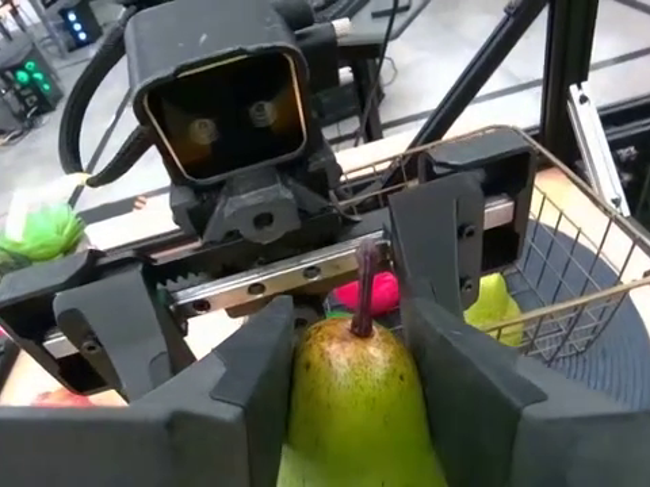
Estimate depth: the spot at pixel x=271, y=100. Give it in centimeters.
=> 13.2 centimeters
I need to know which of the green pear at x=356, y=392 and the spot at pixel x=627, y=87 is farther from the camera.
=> the spot at pixel x=627, y=87
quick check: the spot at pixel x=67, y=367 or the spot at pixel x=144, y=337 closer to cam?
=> the spot at pixel x=144, y=337
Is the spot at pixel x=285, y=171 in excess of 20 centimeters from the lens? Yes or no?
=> no
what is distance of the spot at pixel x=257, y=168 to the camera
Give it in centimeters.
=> 14.4 centimeters
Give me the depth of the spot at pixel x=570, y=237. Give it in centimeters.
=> 46.9 centimeters
